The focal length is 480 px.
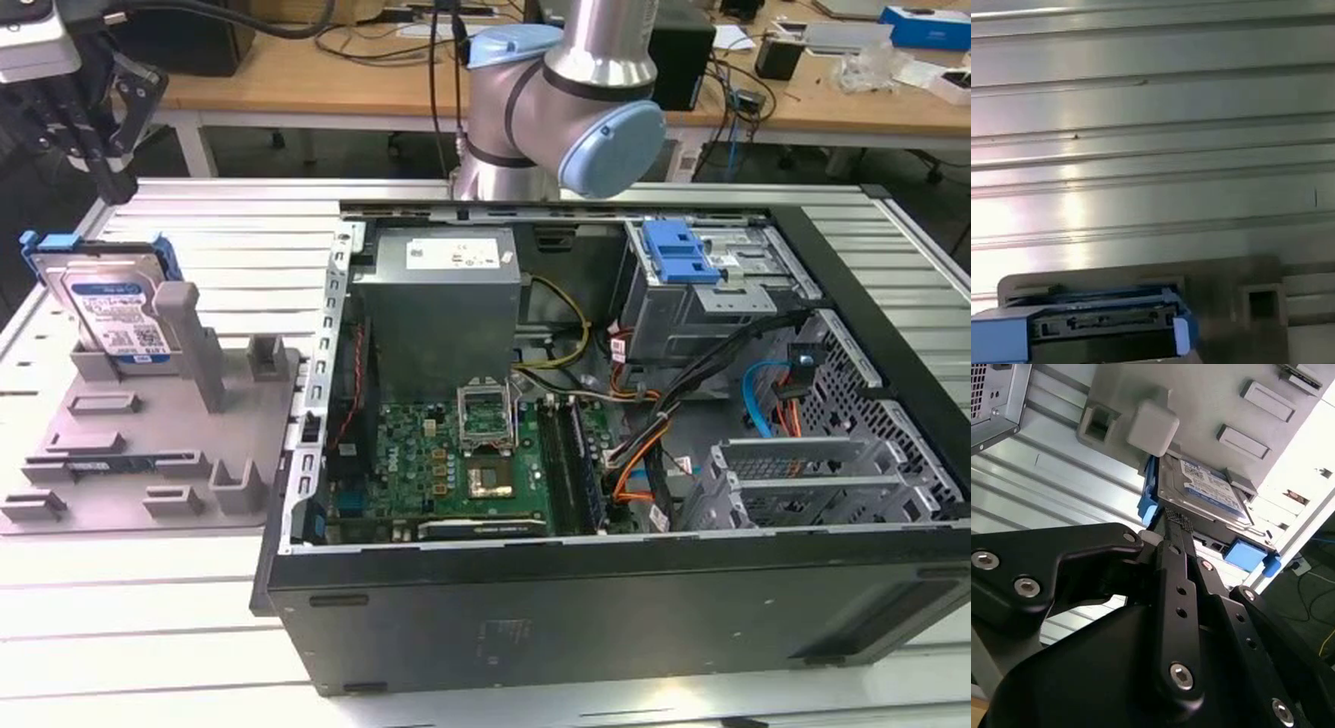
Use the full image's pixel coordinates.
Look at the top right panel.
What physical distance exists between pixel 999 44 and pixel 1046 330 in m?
0.266

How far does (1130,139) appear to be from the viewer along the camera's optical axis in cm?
38.7

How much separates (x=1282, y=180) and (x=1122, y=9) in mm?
189

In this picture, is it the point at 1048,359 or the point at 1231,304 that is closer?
the point at 1048,359

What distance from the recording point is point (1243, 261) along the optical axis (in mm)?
367

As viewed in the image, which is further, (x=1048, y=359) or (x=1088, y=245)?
(x=1088, y=245)

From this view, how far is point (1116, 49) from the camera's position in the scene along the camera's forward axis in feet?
1.306

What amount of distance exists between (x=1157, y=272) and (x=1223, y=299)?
0.054m

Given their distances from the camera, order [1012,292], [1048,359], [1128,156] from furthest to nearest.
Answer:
[1128,156] > [1012,292] > [1048,359]

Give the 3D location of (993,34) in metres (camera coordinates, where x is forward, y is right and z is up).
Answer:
(0.399, -0.128, 0.118)

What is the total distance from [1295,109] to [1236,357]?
0.661ft

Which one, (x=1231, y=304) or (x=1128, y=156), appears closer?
(x=1231, y=304)

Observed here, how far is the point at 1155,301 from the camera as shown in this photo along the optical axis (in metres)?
0.247

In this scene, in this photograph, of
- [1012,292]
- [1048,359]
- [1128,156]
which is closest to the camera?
[1048,359]

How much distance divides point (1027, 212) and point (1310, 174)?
22.6 cm

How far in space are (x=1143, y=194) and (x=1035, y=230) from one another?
0.089 metres

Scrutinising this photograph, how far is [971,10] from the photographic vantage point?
401mm

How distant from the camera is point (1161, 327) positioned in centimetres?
21.3

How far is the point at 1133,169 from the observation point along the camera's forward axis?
0.384m

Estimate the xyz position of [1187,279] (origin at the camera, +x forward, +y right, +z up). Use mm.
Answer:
(362, 27, -75)

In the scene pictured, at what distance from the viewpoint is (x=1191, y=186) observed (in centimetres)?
38.1

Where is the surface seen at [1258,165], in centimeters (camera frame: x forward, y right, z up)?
(38.4, 8.4, 1.3)

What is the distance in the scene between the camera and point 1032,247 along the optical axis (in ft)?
1.227
